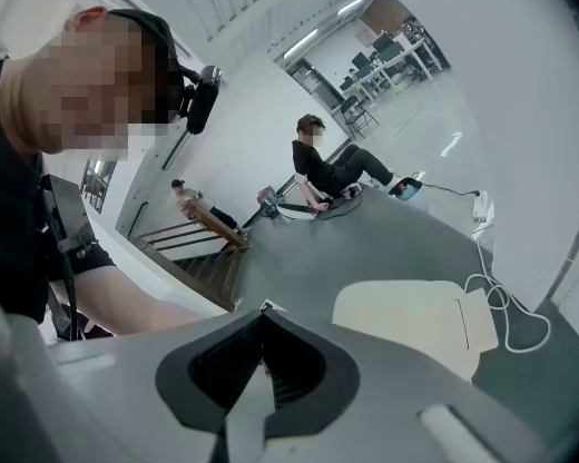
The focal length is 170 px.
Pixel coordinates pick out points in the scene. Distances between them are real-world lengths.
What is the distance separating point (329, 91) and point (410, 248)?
636.1 centimetres

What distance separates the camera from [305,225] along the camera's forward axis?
1.883m

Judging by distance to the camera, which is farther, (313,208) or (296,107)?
(296,107)

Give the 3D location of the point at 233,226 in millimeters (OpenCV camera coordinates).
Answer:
(-1112, -101, 3218)

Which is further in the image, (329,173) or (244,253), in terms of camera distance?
(244,253)

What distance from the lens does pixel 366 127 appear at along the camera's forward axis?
3.234 metres

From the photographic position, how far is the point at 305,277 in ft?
4.270

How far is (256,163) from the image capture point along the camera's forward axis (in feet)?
11.276

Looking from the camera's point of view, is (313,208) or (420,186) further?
(313,208)

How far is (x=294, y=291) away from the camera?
4.226 feet

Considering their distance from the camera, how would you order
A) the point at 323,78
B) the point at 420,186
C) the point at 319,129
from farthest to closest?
the point at 323,78 > the point at 319,129 > the point at 420,186

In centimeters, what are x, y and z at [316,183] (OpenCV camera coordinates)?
(26.5, -45.9, 158.1)

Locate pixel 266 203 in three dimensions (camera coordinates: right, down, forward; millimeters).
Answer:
(-427, -542, 3152)

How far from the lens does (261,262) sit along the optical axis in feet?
7.002

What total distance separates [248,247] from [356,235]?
2168 millimetres

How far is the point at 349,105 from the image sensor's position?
8.804 feet

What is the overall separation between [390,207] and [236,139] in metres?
3.268

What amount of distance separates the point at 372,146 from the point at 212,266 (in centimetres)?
340.0

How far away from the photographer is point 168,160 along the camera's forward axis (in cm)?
275.2

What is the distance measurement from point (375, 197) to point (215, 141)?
3.333 metres

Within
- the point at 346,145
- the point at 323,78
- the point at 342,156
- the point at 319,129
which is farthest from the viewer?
the point at 323,78

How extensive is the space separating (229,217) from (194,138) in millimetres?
1958

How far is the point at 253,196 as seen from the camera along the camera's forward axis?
3.739 meters
